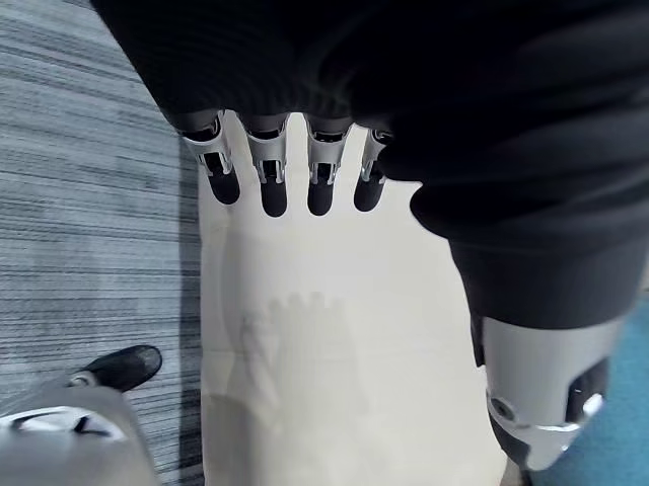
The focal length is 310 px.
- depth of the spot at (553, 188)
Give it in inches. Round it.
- Around 2 in.
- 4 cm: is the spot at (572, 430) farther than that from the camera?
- Yes.
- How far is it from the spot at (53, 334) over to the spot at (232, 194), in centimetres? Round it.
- Around 57 cm.
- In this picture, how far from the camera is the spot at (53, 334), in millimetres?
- It's 520 mm away.
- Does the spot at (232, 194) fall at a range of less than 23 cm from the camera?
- Yes.
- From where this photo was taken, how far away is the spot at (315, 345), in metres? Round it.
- About 0.33 m.
